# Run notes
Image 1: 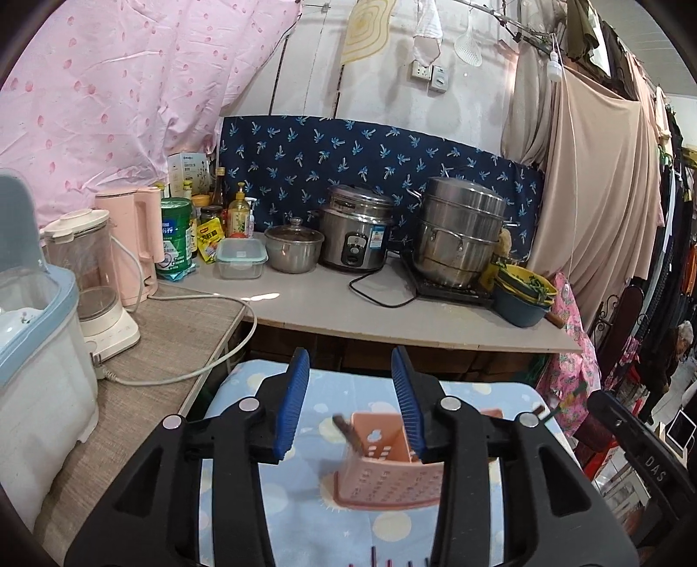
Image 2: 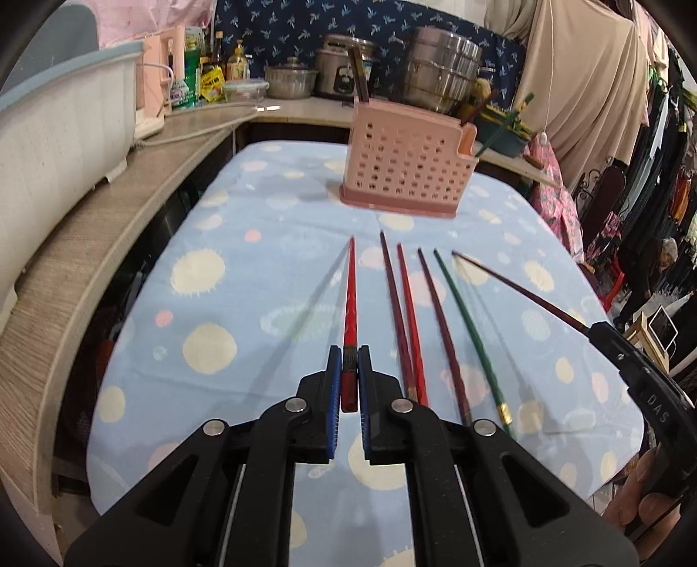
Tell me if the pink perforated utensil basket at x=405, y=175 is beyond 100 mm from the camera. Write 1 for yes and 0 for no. 1
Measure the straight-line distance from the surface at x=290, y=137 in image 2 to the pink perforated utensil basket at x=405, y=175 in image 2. 444 mm
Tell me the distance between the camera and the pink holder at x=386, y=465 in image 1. 201 mm
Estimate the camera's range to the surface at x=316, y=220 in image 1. 1087 mm
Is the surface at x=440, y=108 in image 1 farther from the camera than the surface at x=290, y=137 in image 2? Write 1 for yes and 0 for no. 1
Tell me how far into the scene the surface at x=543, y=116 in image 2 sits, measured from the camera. 861 mm
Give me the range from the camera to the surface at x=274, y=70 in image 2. 648 mm
